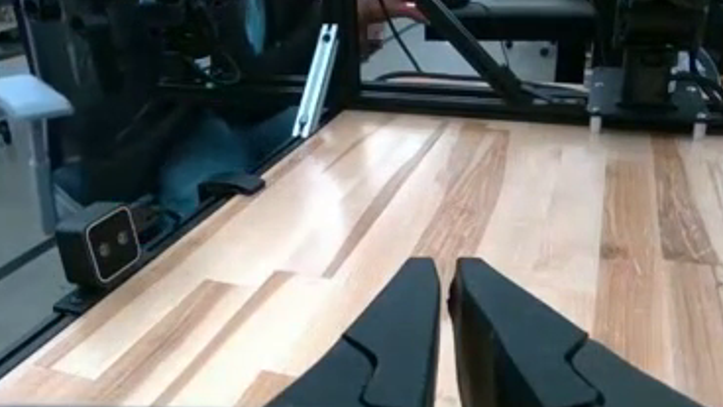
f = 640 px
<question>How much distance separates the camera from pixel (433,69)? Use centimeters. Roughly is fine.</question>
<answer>90 cm</answer>
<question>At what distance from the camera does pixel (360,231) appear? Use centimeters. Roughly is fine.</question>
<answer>52 cm</answer>
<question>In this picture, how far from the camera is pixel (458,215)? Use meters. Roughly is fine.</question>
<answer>0.53 m</answer>
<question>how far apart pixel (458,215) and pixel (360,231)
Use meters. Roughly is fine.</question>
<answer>0.08 m</answer>
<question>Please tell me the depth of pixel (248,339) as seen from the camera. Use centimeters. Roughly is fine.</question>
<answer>40 cm</answer>
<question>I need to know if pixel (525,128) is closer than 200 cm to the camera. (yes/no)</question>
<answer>Yes</answer>
